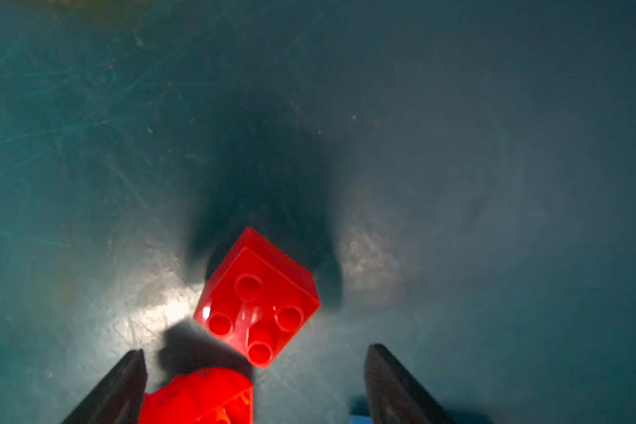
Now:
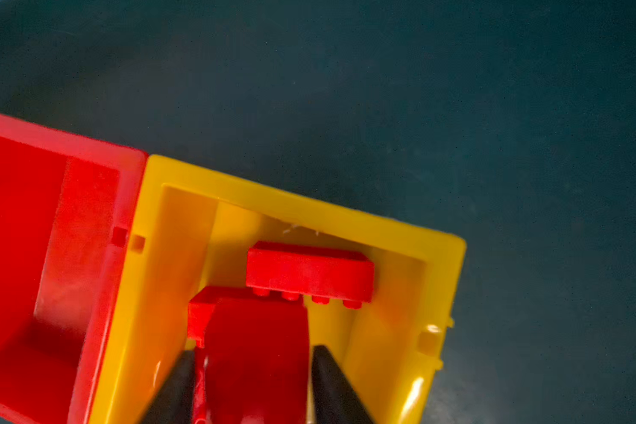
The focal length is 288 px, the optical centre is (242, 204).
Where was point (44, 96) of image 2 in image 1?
out of view
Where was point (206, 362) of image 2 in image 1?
moved
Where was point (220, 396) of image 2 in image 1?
moved
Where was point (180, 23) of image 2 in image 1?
out of view
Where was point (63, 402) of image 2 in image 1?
out of view
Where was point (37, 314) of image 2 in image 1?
out of view
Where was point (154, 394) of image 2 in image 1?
on the gripper
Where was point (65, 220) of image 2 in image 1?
out of view
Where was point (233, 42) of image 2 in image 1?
out of view
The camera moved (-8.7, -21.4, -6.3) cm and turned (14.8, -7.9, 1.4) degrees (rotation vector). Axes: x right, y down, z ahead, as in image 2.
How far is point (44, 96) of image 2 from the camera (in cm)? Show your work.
Same point in image 1: out of view, so can't triangulate
Depth by eye ≈ 21.9 cm
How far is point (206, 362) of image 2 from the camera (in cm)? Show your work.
Same point in image 1: it moved, so can't triangulate
Depth by eye ≈ 8.9 cm
